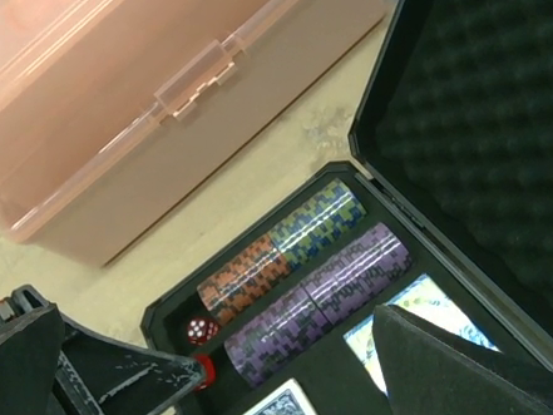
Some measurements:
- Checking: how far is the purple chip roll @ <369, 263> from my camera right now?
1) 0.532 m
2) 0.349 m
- 2) 0.349 m
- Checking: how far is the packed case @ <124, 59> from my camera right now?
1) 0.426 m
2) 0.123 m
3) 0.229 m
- 1) 0.426 m
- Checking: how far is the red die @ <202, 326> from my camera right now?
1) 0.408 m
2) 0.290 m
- 1) 0.408 m
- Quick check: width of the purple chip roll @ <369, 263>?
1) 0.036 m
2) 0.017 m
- 1) 0.036 m
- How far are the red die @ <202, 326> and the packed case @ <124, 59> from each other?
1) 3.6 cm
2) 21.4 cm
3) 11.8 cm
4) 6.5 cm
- 2) 21.4 cm
